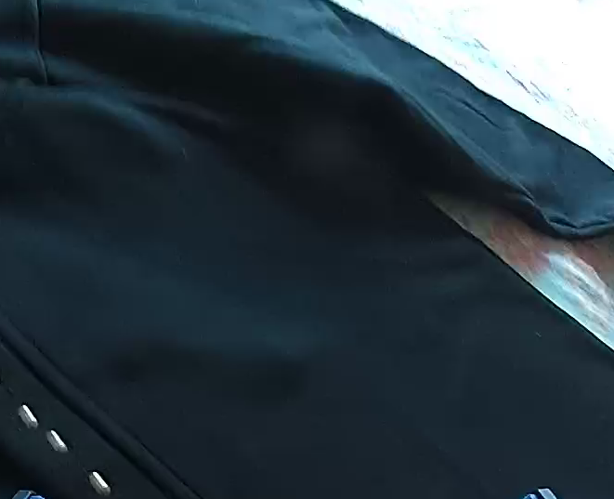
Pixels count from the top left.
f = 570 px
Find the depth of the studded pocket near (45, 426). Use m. Maybe 0.166 m.
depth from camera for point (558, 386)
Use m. Point (558, 386) sits about 0.354 m away.
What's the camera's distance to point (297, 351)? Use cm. 24.4 cm, roughly.
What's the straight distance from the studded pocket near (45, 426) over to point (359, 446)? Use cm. 13.2 cm or so.
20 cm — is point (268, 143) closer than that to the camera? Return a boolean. false
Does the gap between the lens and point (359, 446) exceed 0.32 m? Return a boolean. false
